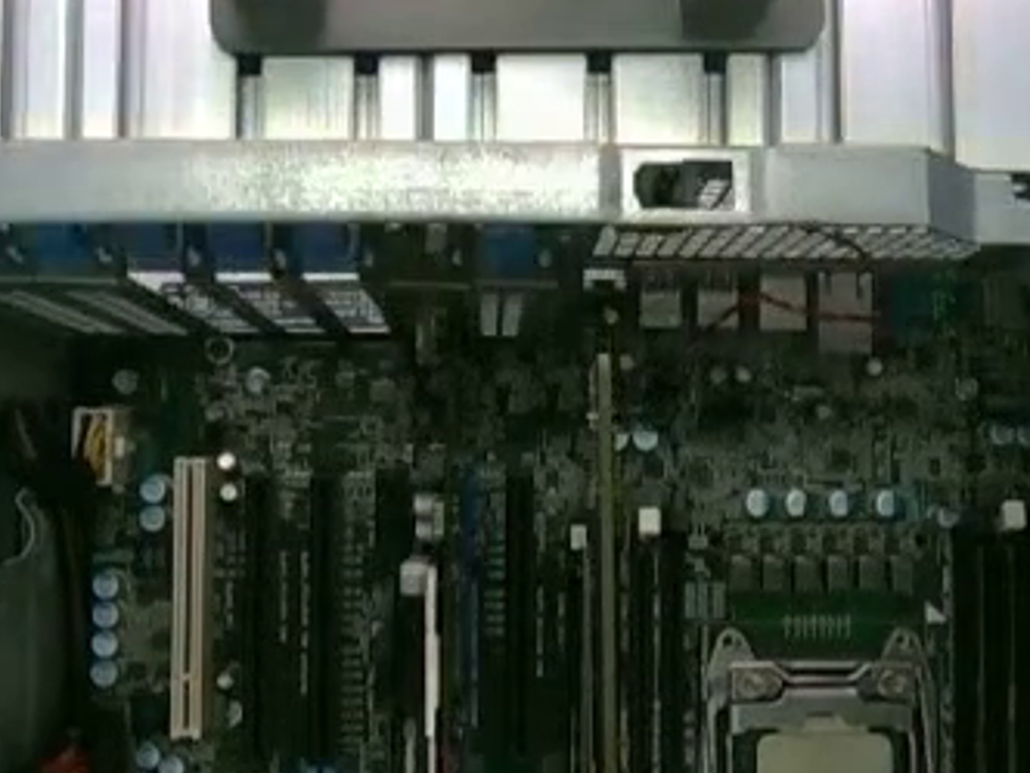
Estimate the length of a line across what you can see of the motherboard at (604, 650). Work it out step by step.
Actual span ~ 27.2 cm
Endpoints: (92, 684), (953, 627)
Span in the image = sqrt((953 - 92)**2 + (684 - 627)**2) = 863 px
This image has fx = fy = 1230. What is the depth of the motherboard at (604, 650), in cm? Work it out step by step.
Distance from the camera = focal length * actual span / span in the image = 1230 * 27.2 / 863 = 38.8 cm
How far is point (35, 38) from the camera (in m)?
0.416
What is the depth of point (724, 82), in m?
0.423
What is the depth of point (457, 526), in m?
0.389
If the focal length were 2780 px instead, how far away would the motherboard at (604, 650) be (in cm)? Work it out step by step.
Distance from the camera = focal length * actual span / span in the image = 2780 * 27.2 / 863 = 87.6 cm
